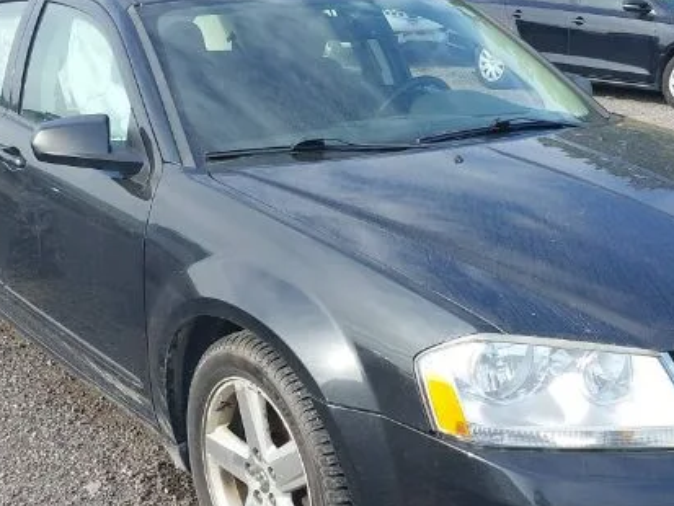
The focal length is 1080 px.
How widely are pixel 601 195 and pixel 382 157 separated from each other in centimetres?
65

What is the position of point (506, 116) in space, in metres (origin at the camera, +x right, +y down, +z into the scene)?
(0.57, -0.46, 3.63)

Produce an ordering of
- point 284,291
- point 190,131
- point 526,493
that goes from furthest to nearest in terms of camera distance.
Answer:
point 190,131 > point 284,291 > point 526,493

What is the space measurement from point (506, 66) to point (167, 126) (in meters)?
1.42

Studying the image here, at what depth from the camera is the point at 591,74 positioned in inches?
490

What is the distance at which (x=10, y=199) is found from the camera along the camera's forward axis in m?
3.94

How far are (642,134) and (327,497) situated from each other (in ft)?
6.25

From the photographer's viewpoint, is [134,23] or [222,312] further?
[134,23]

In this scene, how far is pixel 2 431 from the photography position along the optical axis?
4096mm

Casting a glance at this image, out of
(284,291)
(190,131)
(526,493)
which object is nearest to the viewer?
(526,493)

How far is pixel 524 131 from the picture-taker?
3.57 m

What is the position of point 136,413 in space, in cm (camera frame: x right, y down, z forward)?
(-63, 50, 342)

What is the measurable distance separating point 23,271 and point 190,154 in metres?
1.13

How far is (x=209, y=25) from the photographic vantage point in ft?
11.6

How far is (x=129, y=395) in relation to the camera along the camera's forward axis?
341 cm

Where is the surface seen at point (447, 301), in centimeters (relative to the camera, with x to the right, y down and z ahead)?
(24, 11, 236)

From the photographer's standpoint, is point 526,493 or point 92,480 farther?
point 92,480

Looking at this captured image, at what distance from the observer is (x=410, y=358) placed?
2317 millimetres

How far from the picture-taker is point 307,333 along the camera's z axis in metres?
2.52

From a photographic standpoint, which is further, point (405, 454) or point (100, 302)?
point (100, 302)

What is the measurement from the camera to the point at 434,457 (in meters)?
2.27

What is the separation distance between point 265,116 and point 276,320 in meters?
0.92

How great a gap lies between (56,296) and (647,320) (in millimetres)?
2155
